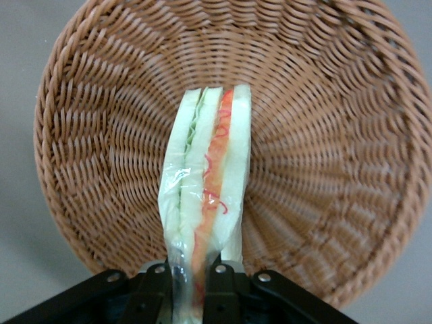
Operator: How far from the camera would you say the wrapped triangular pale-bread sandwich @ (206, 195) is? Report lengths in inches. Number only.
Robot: 5.7
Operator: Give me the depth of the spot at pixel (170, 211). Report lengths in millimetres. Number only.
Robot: 142
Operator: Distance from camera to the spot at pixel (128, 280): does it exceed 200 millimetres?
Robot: no
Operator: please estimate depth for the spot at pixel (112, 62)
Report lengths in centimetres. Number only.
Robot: 20.8
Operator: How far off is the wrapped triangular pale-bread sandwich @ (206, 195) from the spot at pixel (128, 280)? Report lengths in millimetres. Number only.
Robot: 56
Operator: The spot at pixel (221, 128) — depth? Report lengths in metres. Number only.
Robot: 0.162
